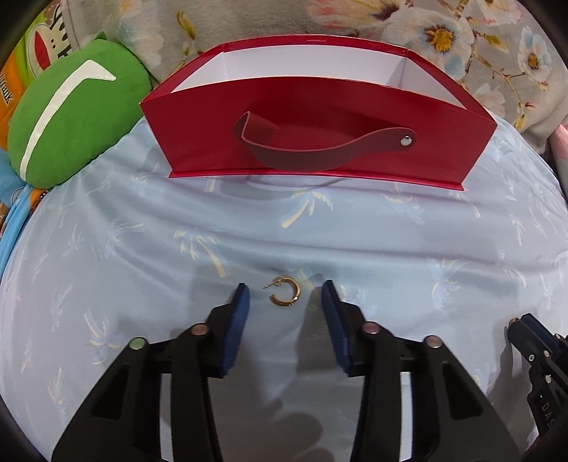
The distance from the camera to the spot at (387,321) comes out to 11.2 cm.
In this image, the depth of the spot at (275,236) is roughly 15.4 cm.
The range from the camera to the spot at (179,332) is 11.2 cm.
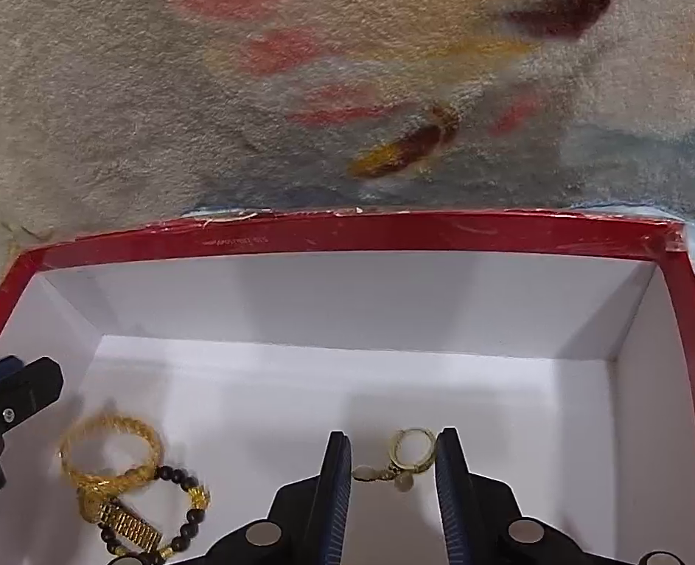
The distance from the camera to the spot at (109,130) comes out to 20.5 cm.
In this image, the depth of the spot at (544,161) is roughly 17.5 cm.
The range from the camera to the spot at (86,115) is 19.5 cm.
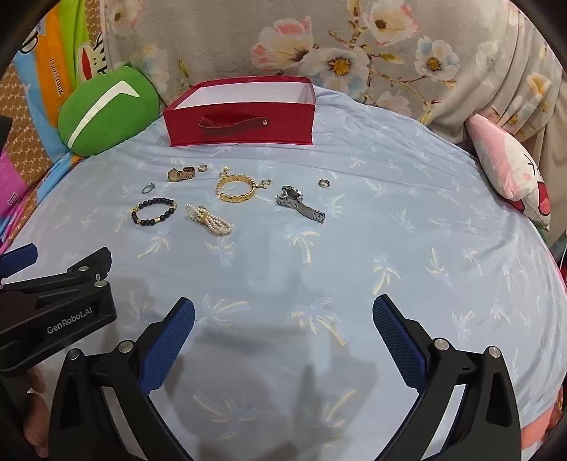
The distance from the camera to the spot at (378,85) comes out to 52.4 cm.
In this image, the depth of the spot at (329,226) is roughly 26.9 cm.
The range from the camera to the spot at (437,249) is 25.2 cm.
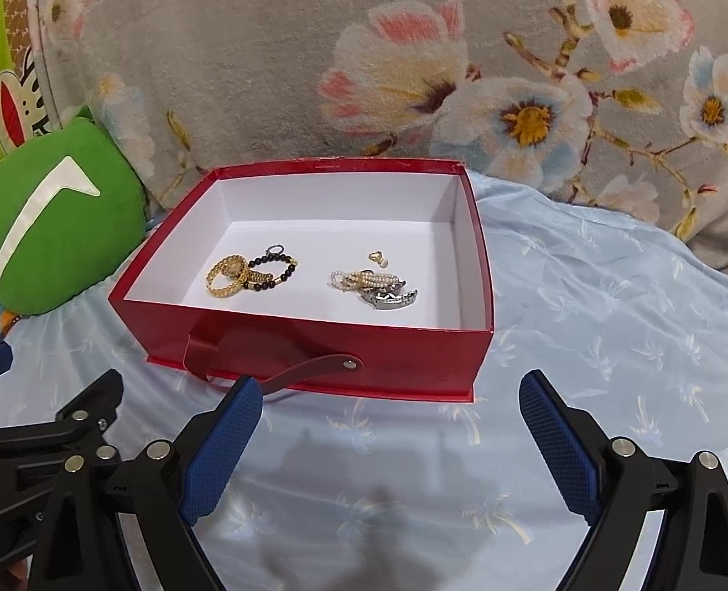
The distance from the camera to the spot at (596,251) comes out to 35.4 cm.
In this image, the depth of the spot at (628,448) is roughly 6.0 cm.
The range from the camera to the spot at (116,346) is 32.1 cm.
